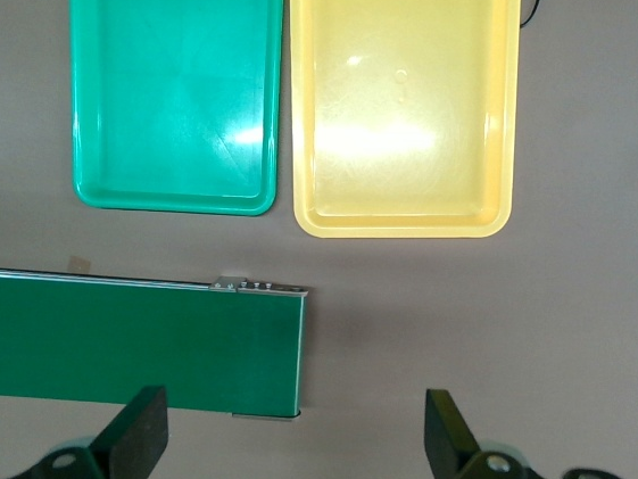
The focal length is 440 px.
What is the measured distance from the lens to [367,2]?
531 millimetres

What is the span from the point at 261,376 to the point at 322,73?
376mm

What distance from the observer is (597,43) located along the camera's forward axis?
524mm

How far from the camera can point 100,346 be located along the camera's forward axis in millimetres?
530

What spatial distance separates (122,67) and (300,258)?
12.97 inches

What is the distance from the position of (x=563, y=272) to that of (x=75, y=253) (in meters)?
0.64

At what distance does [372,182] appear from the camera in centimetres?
55.7

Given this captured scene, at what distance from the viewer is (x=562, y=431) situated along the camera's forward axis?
0.58 metres

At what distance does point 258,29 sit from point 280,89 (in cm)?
8.1

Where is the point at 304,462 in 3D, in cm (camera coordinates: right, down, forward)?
(-2.0, 30.9, 60.7)

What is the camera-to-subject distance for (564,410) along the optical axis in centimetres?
58.1

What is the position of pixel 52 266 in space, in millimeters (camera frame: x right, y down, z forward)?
(-355, 36, 590)

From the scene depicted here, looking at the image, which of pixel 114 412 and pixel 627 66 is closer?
pixel 627 66

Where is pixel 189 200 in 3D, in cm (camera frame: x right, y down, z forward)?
(-16.3, -4.9, 55.8)

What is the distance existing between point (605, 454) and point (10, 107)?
91.2 centimetres

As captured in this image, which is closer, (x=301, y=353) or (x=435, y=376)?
(x=301, y=353)

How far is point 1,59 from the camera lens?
0.56 meters

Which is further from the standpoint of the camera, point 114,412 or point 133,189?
point 114,412

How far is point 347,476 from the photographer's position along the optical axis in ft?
1.99

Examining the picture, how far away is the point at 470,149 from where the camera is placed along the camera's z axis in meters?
0.55

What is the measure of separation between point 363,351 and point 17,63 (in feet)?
1.89
